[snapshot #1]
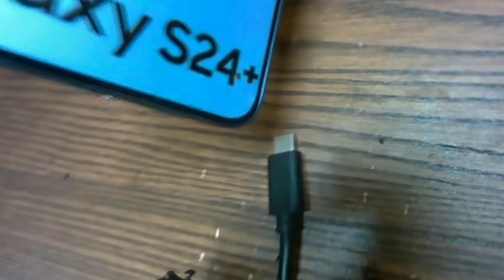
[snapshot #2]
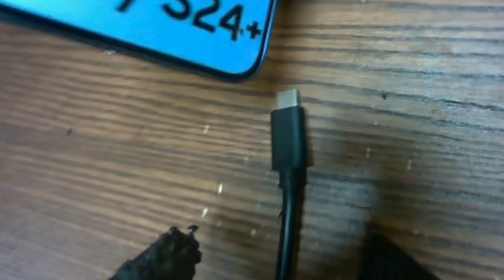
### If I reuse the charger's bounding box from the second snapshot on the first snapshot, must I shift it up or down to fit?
down

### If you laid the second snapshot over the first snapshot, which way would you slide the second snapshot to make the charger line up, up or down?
down

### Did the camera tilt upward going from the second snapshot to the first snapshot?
yes

